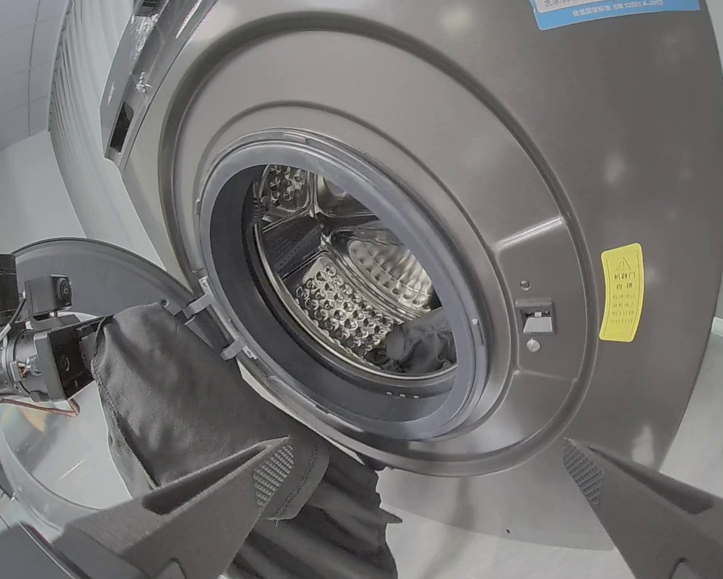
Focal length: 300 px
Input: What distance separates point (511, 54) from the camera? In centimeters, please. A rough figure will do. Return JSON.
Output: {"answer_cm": 9}
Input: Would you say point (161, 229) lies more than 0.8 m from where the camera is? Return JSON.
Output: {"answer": false}
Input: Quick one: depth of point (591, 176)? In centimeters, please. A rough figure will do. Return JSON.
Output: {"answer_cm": 9}
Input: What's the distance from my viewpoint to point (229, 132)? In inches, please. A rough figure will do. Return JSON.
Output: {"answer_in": 8}
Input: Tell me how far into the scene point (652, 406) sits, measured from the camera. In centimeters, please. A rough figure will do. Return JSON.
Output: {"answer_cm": 12}
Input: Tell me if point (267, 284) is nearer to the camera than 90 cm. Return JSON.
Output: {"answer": true}
